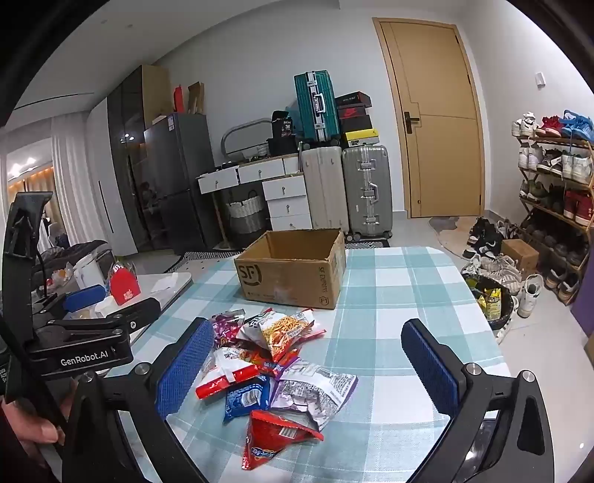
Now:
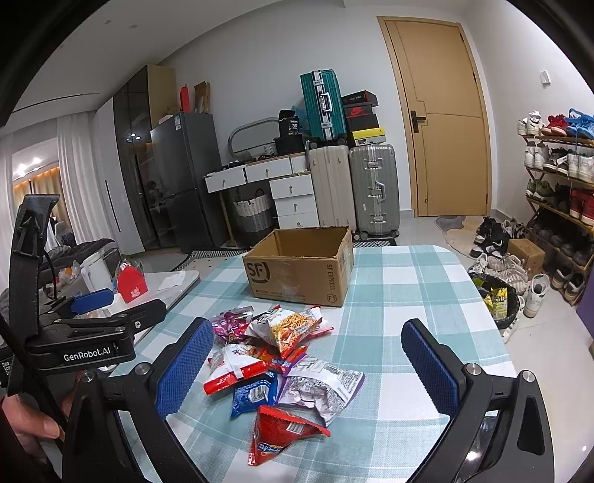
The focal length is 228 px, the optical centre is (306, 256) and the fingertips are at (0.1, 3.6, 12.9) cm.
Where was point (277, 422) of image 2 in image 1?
[269, 427]
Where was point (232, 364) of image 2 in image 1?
[224, 368]
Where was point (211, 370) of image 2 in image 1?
[203, 374]
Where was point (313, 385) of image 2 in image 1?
[305, 389]
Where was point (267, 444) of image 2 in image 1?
[260, 449]
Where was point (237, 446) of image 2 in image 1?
[230, 450]
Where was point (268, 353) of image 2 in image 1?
[261, 357]
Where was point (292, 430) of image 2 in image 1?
[285, 434]
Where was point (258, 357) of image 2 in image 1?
[250, 360]
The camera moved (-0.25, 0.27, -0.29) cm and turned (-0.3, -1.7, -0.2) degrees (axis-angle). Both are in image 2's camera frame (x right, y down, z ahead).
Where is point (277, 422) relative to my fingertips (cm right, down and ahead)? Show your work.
In image 1: (269, 427)
Lens distortion: too large to triangulate
Depth ≈ 18.3 cm
Right of the camera ≈ -2.9 cm
Down from the camera ≈ 16.8 cm
From the fingertips = (right, down, depth) - fingertips = (-2.9, 16.8, 18.3) - (0.1, 3.6, 12.9) = (-3.0, 13.2, 5.4) cm
Between the fingers? no
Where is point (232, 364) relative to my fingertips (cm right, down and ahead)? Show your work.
In image 1: (224, 368)
Lens distortion: too large to triangulate
Depth ≈ 28.6 cm
Right of the camera ≈ -10.5 cm
Down from the camera ≈ 15.4 cm
From the fingertips = (right, down, depth) - fingertips = (-10.5, 15.4, 28.6) - (0.1, 3.6, 12.9) = (-10.6, 11.8, 15.7) cm
Between the fingers? no
